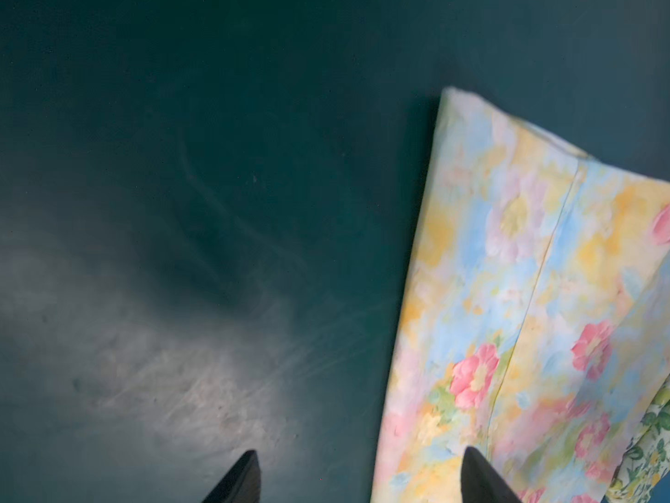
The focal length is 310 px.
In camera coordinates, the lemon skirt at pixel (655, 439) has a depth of 36.1 cm.
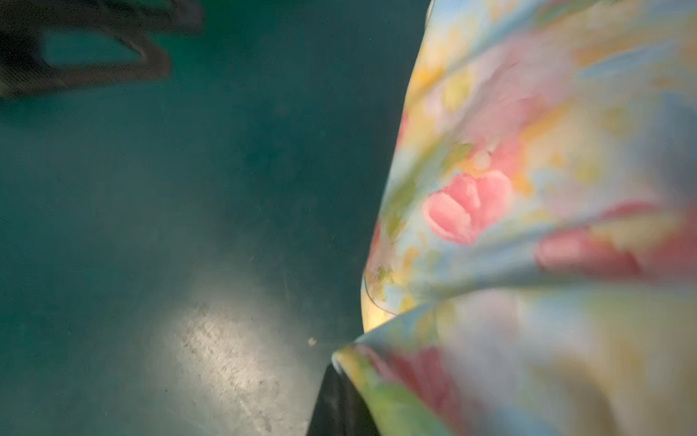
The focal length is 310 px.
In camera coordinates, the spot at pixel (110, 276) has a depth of 25.7 cm.
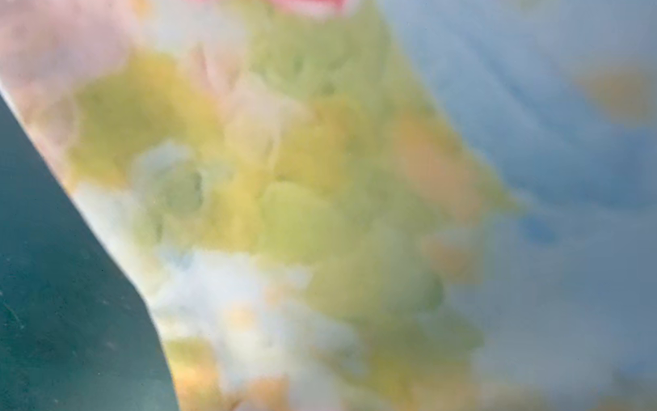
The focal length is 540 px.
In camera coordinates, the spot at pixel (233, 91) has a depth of 6.6 cm.
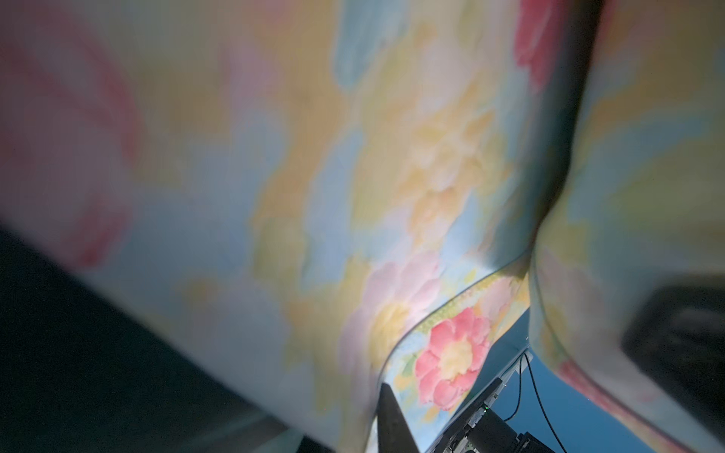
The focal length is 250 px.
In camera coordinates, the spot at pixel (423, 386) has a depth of 12.1 cm.
